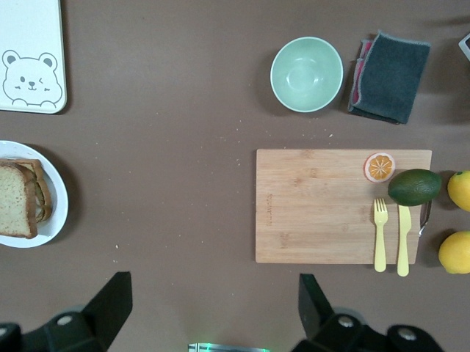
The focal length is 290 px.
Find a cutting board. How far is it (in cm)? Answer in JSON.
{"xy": [316, 194], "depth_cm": 55.4}
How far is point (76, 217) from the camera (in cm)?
60.7
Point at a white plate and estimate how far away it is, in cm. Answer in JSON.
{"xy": [49, 227], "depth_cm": 58.5}
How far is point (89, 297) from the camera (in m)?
0.650
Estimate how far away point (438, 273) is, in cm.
59.5
